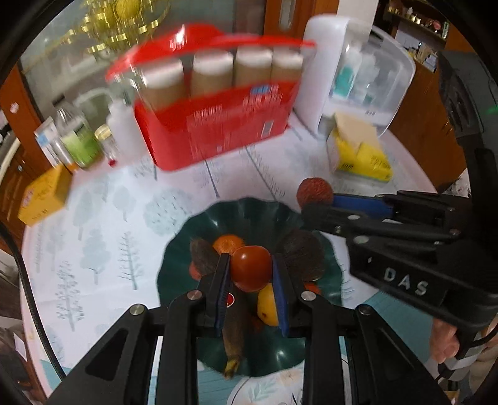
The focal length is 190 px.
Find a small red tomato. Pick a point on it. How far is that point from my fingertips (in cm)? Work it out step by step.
Where the fingertips would meet: at (247, 261), depth ≈ 13.1 cm
Small red tomato: at (249, 262), depth ≈ 10.8 cm
Forward = object depth − fingertip depth = 10.8 − 13.1 = -2.3 cm
Right of the fingertips ≈ 0.1 cm
Down from the fingertips ≈ -0.5 cm
Straight-line distance = √(forward² + right² + down²) = √((-2.3)² + 0.1² + (-0.5)²) = 2.4 cm
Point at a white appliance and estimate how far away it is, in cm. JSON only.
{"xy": [377, 76], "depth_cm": 30.2}
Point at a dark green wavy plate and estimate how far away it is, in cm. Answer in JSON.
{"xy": [258, 221], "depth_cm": 27.5}
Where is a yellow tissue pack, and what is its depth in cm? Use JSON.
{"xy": [355, 151], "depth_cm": 30.6}
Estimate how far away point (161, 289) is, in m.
0.21
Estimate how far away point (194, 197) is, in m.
0.30
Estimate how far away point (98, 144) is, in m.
0.31
